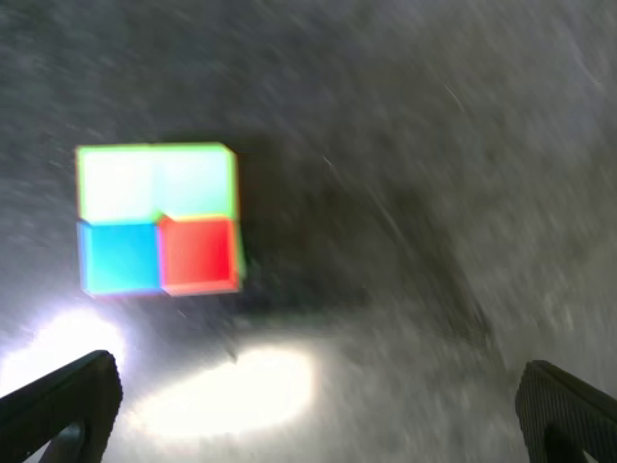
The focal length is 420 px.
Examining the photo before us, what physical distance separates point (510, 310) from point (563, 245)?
0.155ft

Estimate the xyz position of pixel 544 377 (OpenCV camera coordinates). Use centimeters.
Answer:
(5.0, 3.1, 8.7)

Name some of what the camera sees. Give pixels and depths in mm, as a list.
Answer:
- cube (158, 220): 143 mm

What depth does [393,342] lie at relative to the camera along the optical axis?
20.6cm

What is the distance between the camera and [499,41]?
0.728ft

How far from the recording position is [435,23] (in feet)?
0.71

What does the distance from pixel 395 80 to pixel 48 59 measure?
16.0 cm

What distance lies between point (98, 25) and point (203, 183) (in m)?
0.11

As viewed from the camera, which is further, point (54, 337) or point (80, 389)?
point (54, 337)

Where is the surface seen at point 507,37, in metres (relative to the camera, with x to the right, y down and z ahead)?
(0.107, -0.104, 0.223)

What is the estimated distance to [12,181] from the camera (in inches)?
7.23

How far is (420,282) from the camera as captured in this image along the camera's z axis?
0.690 feet

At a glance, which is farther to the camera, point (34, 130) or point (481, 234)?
point (481, 234)

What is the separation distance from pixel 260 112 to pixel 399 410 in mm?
160

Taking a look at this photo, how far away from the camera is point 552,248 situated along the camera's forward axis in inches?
8.75

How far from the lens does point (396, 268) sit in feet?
0.68

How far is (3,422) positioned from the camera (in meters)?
0.07
